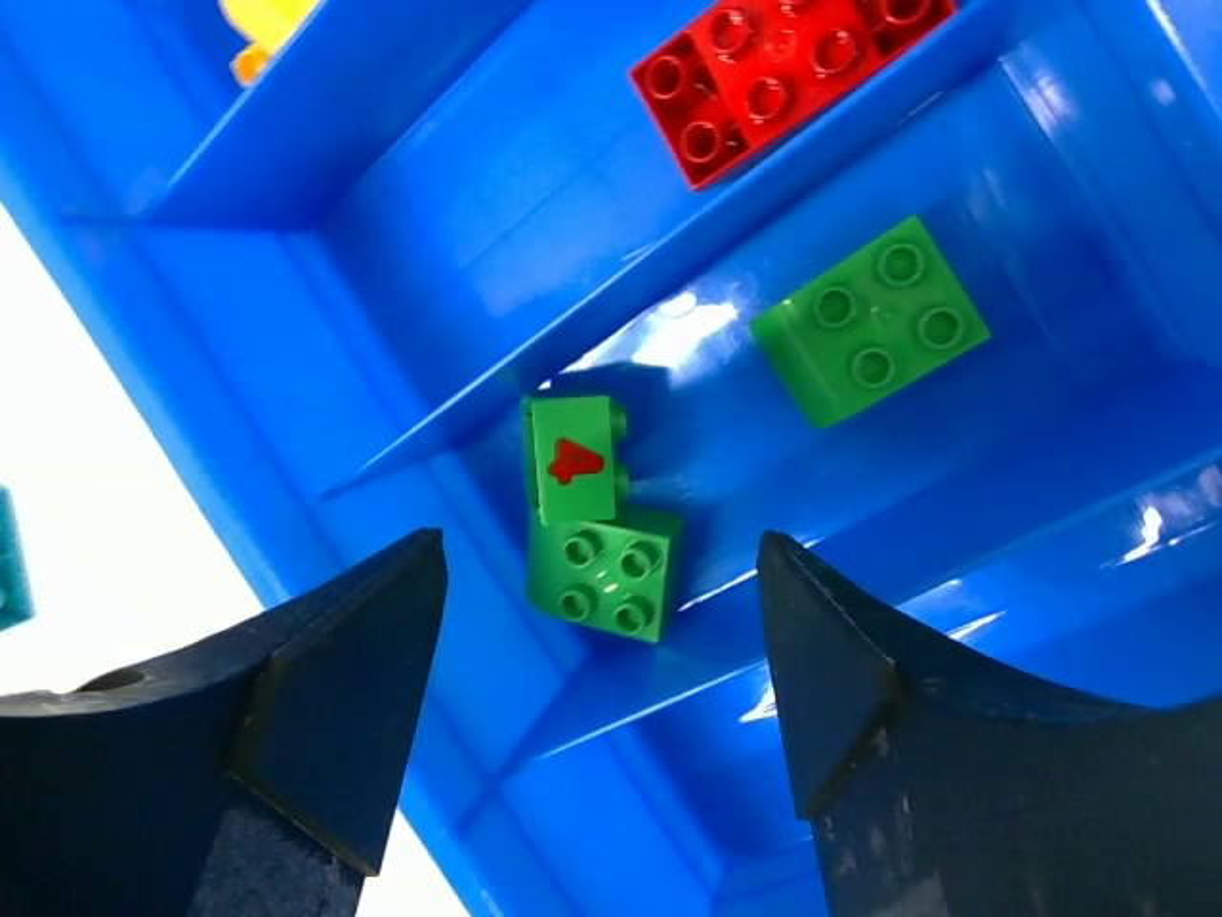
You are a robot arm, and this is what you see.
Assess: is the green brick seen at (x=888, y=316) too wide for a finger spread of 0.065 m? Write 1 for yes and 0 for no.
0
in the image, relative to the blue tray seen at (x=325, y=266), is the red lego seen at (x=753, y=67) left or right?
right
To place the green brick seen at (x=888, y=316) at the blue tray seen at (x=325, y=266), which direction across the image would it travel, left or right?
left
